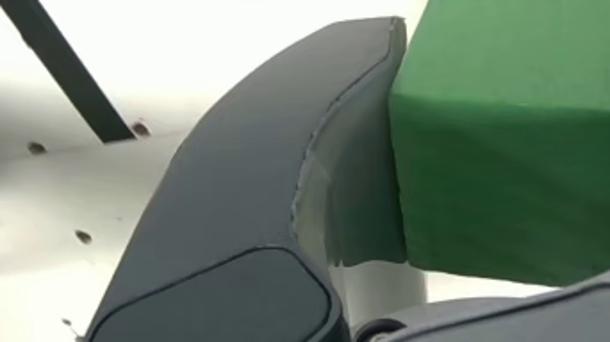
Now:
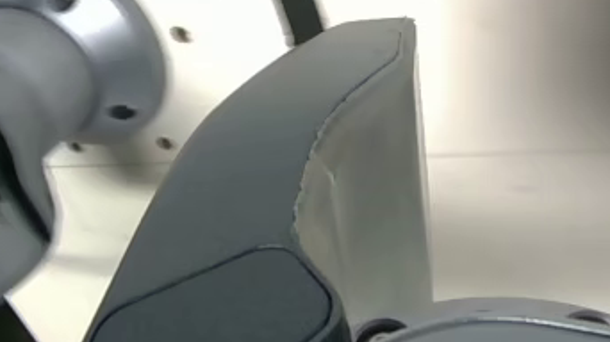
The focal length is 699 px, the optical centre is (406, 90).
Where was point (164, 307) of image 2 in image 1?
on the gripper
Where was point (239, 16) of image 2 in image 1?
out of view
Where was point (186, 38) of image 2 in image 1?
out of view
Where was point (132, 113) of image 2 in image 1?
out of view
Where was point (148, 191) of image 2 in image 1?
out of view
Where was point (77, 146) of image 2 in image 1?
out of view
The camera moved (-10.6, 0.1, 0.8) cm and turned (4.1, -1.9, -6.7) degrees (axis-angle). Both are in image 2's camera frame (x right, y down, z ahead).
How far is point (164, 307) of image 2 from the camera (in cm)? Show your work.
Match in image 1: it moves with the camera, so can't triangulate
Depth ≈ 7.0 cm
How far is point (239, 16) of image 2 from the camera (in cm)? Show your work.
Match in image 1: out of view, so can't triangulate
Depth ≈ 30.6 cm
